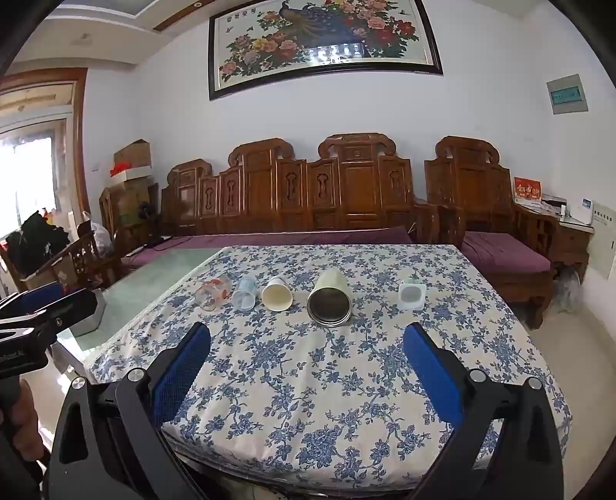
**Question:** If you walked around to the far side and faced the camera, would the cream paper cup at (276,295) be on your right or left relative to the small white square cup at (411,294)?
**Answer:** Right.

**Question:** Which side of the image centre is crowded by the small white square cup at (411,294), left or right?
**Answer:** Right.

